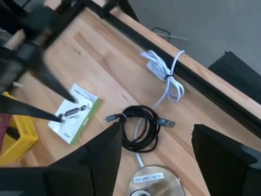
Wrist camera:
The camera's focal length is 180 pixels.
> The point at (199, 106) is how far from the camera?
The point at (199, 106) has a depth from the camera of 0.317 metres.
> What is the direct line distance between the point at (256, 26) and the point at (245, 13)?
distance from the point at (256, 26) to the point at (245, 13) is roughly 0.132 metres
> Depth comparison between the point at (152, 117) and the point at (228, 72): which is farther?
As for the point at (152, 117) and the point at (228, 72), the farther away is the point at (228, 72).
> Distance from camera: which is greater, the point at (192, 114) or the point at (256, 26)?
Of the point at (192, 114) and the point at (256, 26), the one sitting further away is the point at (256, 26).
> Checking: how far is the point at (192, 84) from my camera right now?
In this image, the depth of the point at (192, 84) is roughly 0.328 metres.
> How far does the camera sit from the point at (245, 13)?
The camera depth at the point at (245, 13) is 1.202 metres.
